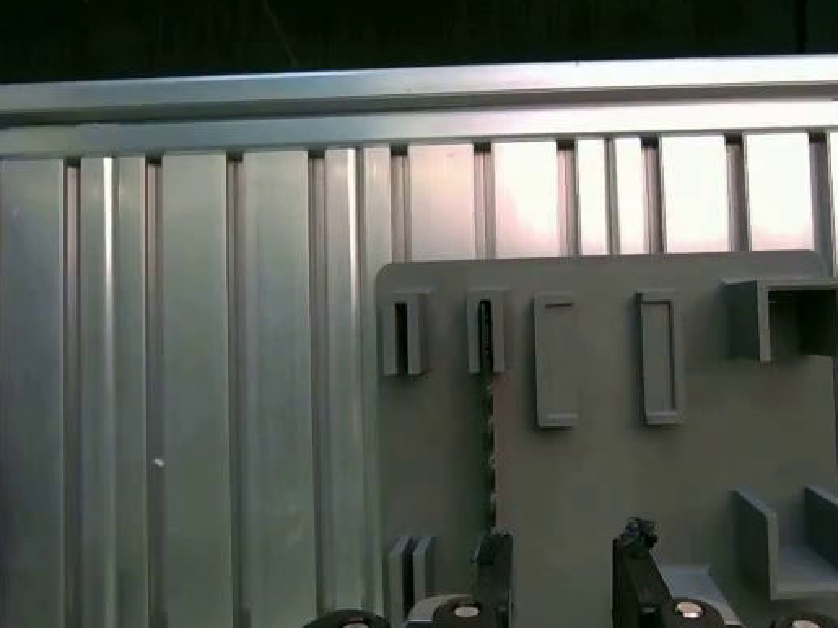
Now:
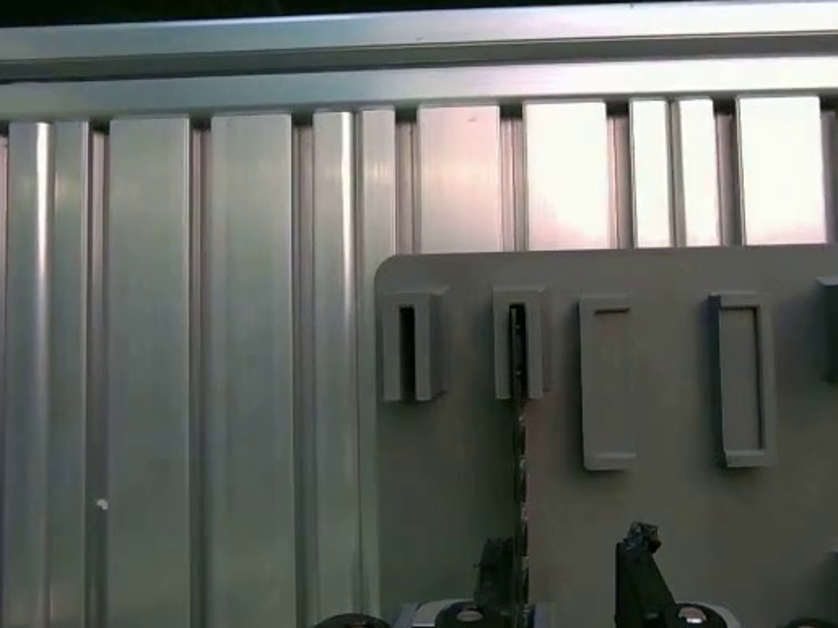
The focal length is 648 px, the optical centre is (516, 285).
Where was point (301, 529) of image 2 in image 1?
[318, 477]
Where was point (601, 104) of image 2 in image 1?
[553, 142]
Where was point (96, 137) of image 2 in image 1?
[151, 168]
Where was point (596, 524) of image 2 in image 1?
[548, 470]
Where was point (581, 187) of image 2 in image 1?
[537, 207]
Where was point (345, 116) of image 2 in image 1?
[350, 151]
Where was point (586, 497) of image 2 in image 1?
[541, 448]
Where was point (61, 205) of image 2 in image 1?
[123, 223]
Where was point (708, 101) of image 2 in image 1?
[637, 139]
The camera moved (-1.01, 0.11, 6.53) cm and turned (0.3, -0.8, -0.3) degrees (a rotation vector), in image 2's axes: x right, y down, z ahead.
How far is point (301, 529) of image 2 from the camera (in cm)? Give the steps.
Match in image 1: (318, 477)
Lens distortion: small
Corrected for the turn = (318, 477) rotated by (-0.3, 0.8, 0.3) degrees = (327, 479)
Disparity in y = 479 − 529 = -50 px
Pixels from centre = 479 − 285 = 194 px
Depth = (focal length × move down − pixels from centre × move ahead) ÷ disparity = (648 × 0.11 − 194 × 6.53) ÷ (-50) = (71.28 − 1266.82) ÷ (-50) = -1195.54 ÷ (-50) = 23.9 cm
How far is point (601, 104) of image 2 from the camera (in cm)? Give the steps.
Match in image 1: (553, 142)
Lens distortion: small
Corrected for the turn = (553, 142) rotated by (-0.3, 0.8, 0.3) degrees = (563, 146)
Disparity in y = 146 − 104 = 42 px
Pixels from centre = 146 − 285 = -139 px
Depth = (focal length × move down − pixels from centre × move ahead) ÷ disparity = (648 × 0.11 − (-139) × 6.53) ÷ 42 = (71.28 − (-907.67)) ÷ 42 = 978.95 ÷ 42 = 23.3 cm
